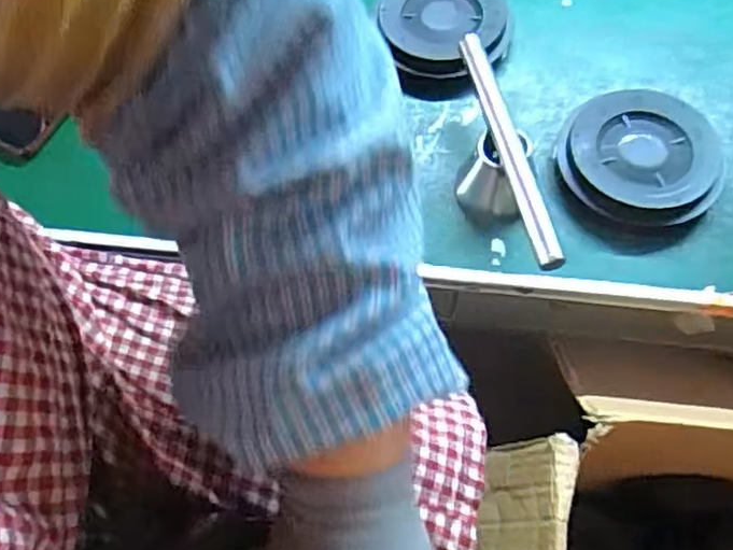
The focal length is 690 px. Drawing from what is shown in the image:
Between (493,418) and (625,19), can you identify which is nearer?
(625,19)

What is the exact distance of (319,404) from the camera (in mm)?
235

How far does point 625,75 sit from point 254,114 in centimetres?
46.4

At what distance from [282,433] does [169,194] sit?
92 millimetres

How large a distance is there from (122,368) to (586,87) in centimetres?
43.7

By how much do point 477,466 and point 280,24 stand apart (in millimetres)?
261

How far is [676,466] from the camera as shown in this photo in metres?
0.61

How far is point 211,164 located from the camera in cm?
23.0

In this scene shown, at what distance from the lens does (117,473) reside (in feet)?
1.18

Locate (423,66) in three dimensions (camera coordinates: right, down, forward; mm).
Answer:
(48, -177, 584)

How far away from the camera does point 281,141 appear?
227 millimetres

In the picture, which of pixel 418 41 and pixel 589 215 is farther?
pixel 418 41

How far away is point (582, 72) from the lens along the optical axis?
59.7 cm

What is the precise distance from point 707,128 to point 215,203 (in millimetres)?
461

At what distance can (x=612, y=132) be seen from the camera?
0.54m

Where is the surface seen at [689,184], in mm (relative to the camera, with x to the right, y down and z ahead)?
(237, -67, 516)

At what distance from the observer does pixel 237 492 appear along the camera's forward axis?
0.35 metres

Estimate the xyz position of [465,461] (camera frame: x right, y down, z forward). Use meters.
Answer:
(0.053, 0.101, 0.382)

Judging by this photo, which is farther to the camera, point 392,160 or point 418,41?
point 418,41

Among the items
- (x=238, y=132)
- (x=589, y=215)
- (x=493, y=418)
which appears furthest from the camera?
(x=493, y=418)

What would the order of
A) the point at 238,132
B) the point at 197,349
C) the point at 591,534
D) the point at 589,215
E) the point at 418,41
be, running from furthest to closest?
1. the point at 591,534
2. the point at 418,41
3. the point at 589,215
4. the point at 197,349
5. the point at 238,132

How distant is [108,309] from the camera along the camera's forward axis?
0.40 metres

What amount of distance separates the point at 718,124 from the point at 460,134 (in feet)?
0.68
